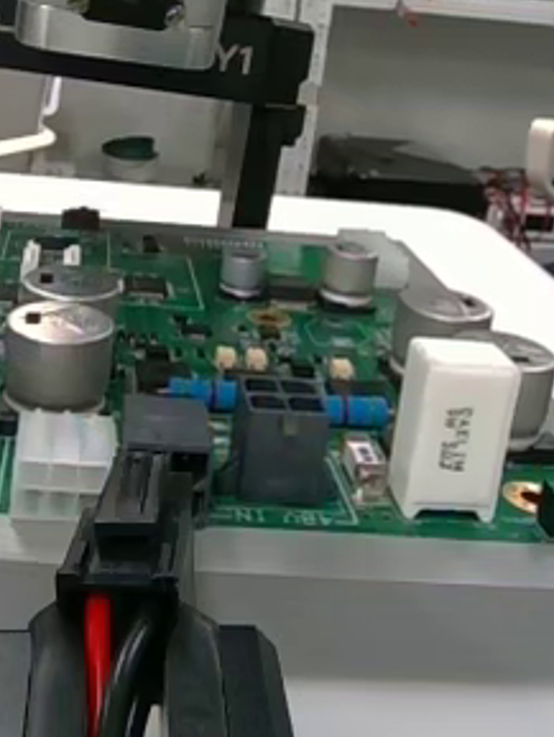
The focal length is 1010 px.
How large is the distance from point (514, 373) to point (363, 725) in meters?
0.056

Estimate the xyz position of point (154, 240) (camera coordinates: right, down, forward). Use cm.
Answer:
(-3.2, -3.4, 26.3)

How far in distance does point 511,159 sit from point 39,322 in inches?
113.35

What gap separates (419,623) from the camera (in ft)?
0.473

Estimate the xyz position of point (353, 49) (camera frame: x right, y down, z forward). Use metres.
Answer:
(0.211, -0.869, 2.672)

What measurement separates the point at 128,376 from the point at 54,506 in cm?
4.9

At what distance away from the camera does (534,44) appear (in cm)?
274.5

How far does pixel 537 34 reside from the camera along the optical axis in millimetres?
2729

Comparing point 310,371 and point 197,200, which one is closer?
point 310,371

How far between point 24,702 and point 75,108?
2716mm

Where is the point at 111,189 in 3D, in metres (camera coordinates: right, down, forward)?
(-0.138, -0.149, 0.815)

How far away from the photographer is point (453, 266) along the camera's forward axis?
2.504 ft

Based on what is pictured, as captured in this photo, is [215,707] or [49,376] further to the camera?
[49,376]

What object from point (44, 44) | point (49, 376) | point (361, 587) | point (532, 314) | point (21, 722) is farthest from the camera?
point (532, 314)

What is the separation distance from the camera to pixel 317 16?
7.593 feet

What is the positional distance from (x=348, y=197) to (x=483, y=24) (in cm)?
62.2

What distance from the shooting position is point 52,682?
0.333ft

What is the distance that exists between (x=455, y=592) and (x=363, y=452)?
0.032 meters

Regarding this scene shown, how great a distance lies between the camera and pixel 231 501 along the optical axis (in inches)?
6.11

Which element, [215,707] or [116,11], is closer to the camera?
[215,707]

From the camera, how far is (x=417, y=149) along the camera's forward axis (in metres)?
2.823

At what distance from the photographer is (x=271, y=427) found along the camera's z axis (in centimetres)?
15.3

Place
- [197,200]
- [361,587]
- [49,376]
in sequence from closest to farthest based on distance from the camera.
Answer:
[361,587] → [49,376] → [197,200]
